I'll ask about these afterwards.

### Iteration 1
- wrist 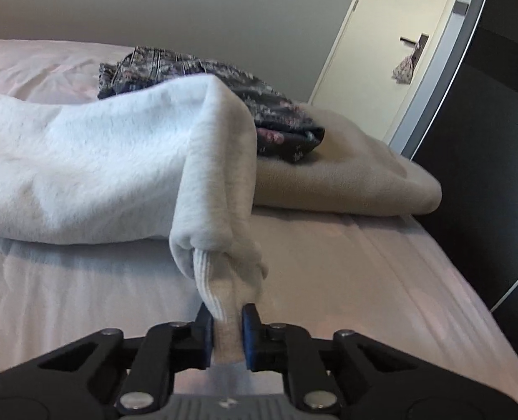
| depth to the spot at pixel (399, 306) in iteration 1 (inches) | 11.8 |
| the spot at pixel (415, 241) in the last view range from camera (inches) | 18.2 |

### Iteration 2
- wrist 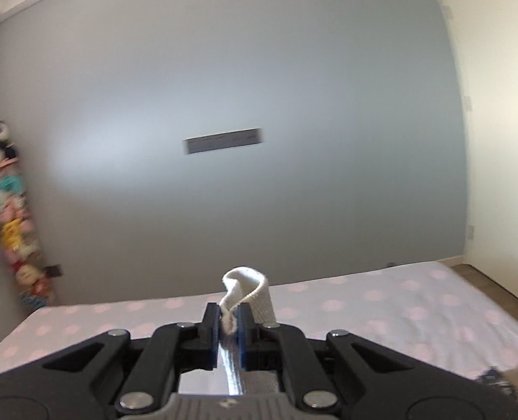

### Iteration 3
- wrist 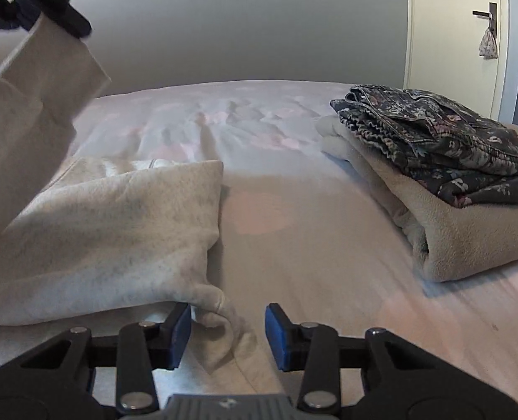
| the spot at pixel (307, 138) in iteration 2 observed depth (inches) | 70.6 |

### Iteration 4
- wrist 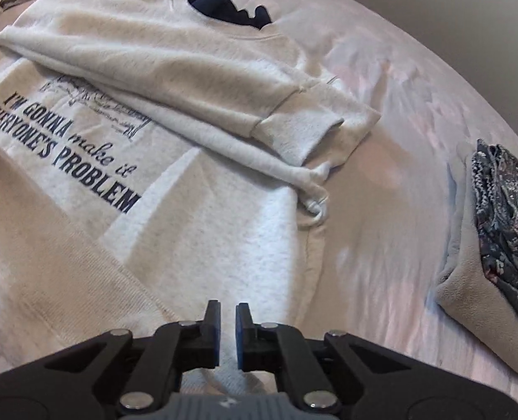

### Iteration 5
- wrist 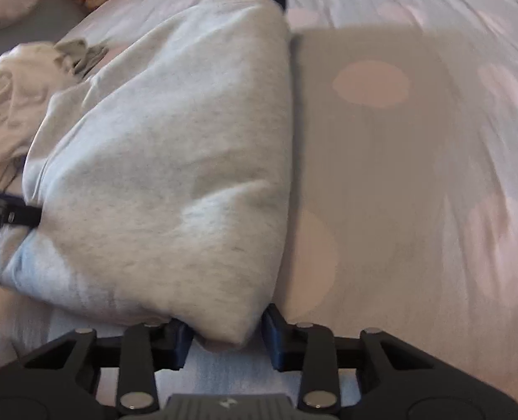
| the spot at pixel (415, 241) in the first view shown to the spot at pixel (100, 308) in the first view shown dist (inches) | 18.1 |
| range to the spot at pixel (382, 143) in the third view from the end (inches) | 11.0 |
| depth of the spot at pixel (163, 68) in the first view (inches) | 13.8 |
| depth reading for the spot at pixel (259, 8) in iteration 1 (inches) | 66.6 |
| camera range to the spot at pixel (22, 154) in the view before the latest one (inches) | 8.4 |
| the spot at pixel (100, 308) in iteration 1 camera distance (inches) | 6.7 |
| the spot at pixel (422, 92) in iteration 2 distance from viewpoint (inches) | 69.5 |
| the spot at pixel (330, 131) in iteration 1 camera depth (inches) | 18.2 |
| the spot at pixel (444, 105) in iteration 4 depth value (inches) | 23.2 |
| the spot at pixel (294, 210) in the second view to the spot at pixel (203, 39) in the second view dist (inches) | 46.2 |
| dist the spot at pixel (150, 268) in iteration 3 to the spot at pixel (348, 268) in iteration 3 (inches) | 5.7 |
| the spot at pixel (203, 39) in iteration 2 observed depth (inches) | 64.7 |
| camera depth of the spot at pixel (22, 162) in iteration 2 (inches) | 66.0 |
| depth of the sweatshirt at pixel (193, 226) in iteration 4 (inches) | 9.4 |
